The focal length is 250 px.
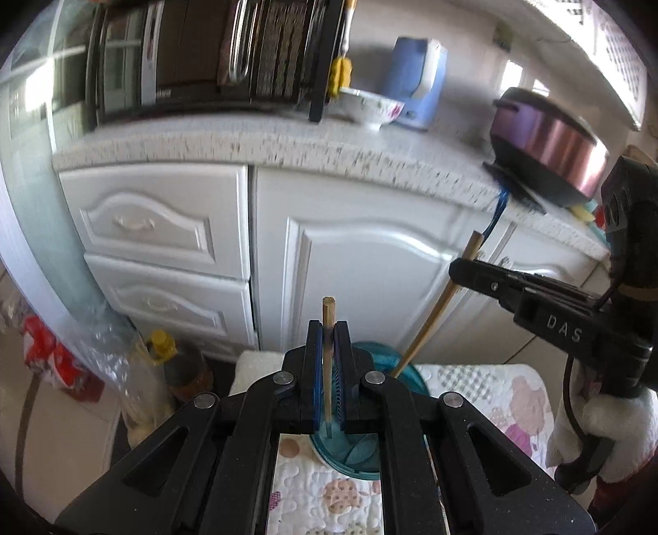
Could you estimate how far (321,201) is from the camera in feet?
1.181

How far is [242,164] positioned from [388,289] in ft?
1.127

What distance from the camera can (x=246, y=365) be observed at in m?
0.334

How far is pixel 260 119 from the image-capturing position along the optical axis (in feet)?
1.136

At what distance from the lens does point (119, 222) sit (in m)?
0.359

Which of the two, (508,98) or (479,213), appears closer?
(479,213)

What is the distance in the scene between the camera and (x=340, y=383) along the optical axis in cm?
8.3

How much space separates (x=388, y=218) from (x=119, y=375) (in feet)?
2.034

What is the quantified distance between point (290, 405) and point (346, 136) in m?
0.344

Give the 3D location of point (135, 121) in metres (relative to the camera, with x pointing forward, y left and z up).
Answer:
(0.344, 0.393, 0.305)

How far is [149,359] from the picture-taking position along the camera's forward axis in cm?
43.9

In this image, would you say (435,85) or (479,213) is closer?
(479,213)

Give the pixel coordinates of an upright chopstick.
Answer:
(327, 362)

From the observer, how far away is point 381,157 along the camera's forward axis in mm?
292

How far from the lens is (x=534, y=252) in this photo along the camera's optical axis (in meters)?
0.397

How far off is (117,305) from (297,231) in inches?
22.49

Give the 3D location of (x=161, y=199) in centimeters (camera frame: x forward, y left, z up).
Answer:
(33.3, 26.2, 11.1)

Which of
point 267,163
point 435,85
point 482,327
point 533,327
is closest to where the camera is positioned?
point 533,327
